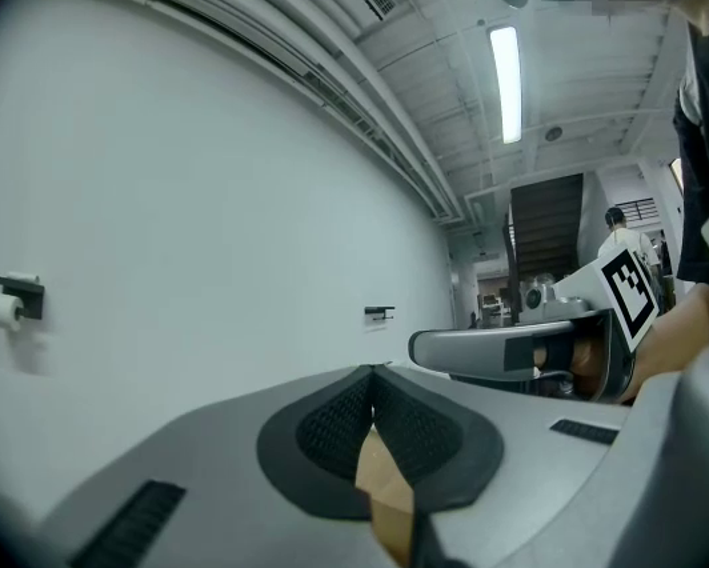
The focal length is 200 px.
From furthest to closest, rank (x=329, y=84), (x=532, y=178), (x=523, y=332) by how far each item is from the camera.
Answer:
(x=532, y=178) > (x=329, y=84) > (x=523, y=332)

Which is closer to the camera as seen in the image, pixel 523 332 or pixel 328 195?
pixel 523 332

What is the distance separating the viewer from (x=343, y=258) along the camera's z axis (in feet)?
4.273

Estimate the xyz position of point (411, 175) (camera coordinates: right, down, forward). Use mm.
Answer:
(662, -1282, 2114)

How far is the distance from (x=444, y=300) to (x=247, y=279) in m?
3.045

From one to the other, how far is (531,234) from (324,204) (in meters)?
3.764

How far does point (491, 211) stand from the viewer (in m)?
3.067

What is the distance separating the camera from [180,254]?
1.966ft

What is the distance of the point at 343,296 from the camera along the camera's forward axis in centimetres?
126.5

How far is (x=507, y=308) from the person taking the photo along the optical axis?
362.1 cm

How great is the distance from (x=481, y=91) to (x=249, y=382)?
8.903 ft

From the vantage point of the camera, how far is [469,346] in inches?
4.62

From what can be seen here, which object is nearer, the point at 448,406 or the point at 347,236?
the point at 448,406

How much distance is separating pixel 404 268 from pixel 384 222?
52.9 centimetres

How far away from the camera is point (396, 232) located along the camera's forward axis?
1.982 meters

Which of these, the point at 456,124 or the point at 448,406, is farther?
the point at 456,124

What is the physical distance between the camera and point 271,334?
2.840 ft

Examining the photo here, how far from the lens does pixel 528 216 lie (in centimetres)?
263.8

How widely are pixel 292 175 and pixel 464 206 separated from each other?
3.172m

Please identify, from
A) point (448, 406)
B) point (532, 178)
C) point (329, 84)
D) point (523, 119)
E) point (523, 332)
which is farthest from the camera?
point (532, 178)

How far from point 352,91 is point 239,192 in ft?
3.477

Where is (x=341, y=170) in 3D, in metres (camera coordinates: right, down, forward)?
(-0.105, -0.862, 1.385)

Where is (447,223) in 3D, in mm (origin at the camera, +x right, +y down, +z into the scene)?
(1730, -1121, 3422)
